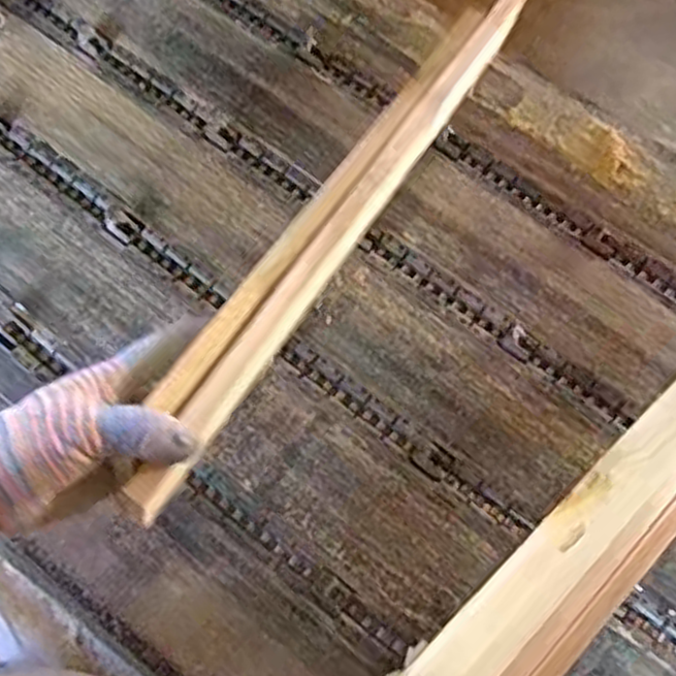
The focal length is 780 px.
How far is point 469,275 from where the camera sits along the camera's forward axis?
65.6 centimetres

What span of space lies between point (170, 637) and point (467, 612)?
210mm

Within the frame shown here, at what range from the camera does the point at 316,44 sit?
0.759 m

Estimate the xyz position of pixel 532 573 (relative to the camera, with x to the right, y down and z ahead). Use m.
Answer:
(0.109, 0.132, 0.436)

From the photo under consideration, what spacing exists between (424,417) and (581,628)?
22.6 centimetres

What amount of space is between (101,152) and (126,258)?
11.1 centimetres

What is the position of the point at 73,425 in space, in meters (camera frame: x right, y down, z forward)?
(-0.128, 0.042, 0.375)

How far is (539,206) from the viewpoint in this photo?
0.696 m

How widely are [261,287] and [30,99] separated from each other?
1.281 ft

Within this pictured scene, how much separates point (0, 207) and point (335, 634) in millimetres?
440

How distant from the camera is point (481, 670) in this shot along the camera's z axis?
386 millimetres

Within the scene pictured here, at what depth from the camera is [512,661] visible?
37.9cm

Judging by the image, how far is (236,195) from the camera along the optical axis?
68.2 cm

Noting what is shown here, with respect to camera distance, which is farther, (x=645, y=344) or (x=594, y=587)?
(x=645, y=344)

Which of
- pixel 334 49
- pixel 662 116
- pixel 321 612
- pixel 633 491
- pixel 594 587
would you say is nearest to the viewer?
pixel 594 587

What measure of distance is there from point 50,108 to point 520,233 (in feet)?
1.421

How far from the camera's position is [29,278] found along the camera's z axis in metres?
0.632

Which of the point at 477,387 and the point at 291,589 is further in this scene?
the point at 477,387

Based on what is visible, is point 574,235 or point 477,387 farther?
point 574,235

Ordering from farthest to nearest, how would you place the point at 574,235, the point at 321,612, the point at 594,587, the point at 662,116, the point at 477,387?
the point at 662,116
the point at 574,235
the point at 477,387
the point at 321,612
the point at 594,587

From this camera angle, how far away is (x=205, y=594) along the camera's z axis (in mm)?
535

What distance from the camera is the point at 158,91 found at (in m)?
0.730

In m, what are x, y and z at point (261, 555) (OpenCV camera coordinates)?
(-0.054, 0.154, 0.548)
